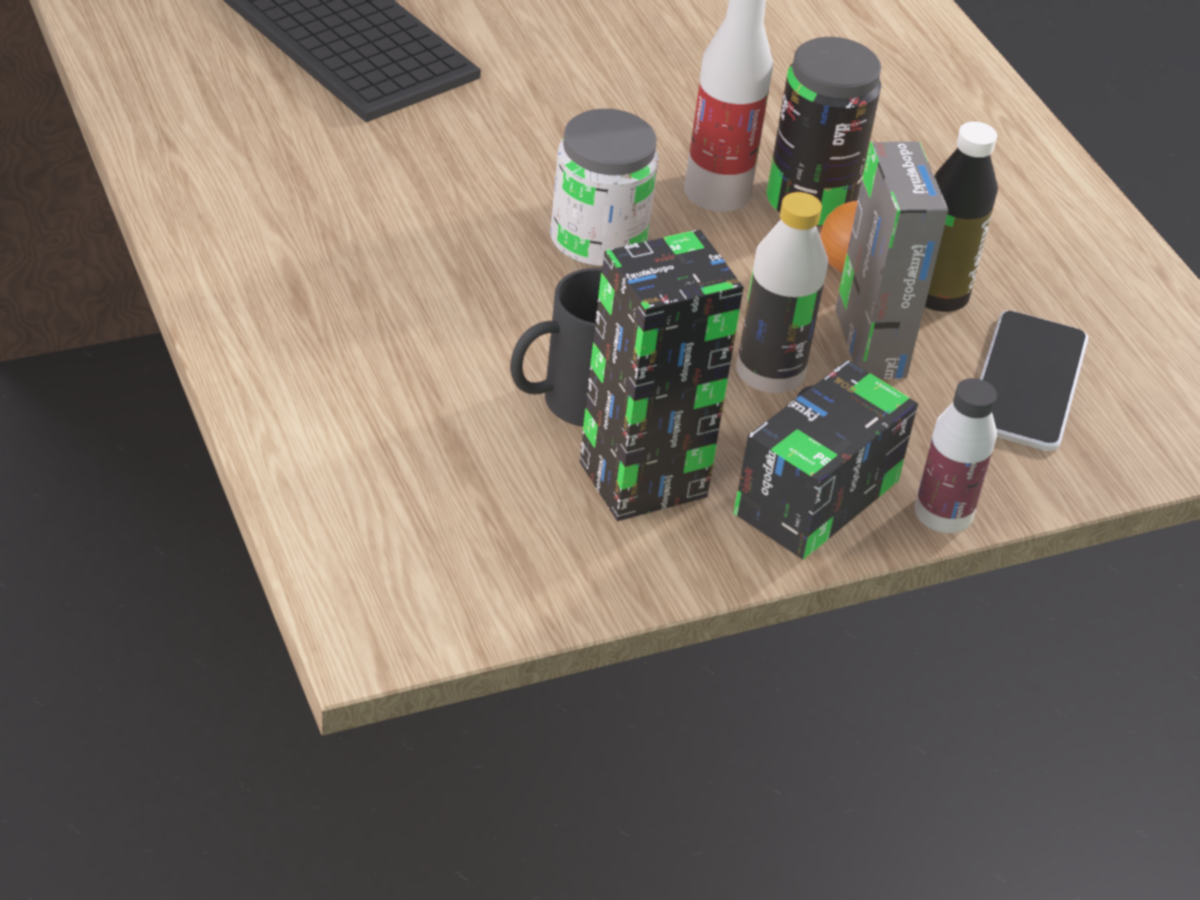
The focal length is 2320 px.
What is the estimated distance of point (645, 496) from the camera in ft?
5.714

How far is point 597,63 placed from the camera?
7.180 ft

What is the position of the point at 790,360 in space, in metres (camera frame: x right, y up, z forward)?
(0.152, 0.071, 1.849)

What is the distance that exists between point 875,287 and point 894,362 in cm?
7.8

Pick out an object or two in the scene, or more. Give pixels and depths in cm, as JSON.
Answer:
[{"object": "jar", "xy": [603, 184], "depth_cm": 190.1}, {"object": "bottle", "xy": [784, 299], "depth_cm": 180.4}]

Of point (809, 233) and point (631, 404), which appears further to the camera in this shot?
point (809, 233)

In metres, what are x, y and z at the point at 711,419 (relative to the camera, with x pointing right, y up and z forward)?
(0.082, 0.023, 1.714)

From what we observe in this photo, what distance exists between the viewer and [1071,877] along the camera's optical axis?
8.953 feet

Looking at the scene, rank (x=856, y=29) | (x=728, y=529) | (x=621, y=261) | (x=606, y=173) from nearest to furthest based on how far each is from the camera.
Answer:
(x=621, y=261), (x=728, y=529), (x=606, y=173), (x=856, y=29)

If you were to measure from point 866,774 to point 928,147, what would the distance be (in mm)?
953

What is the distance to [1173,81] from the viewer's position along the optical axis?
13.076 ft

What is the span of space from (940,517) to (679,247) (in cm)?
30.1

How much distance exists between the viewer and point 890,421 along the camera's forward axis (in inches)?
68.20

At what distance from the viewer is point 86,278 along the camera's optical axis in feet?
10.385

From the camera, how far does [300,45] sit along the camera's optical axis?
7.024 ft

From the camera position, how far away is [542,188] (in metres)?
2.040

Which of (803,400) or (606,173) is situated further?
(606,173)

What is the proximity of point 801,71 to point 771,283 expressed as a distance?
0.787 feet
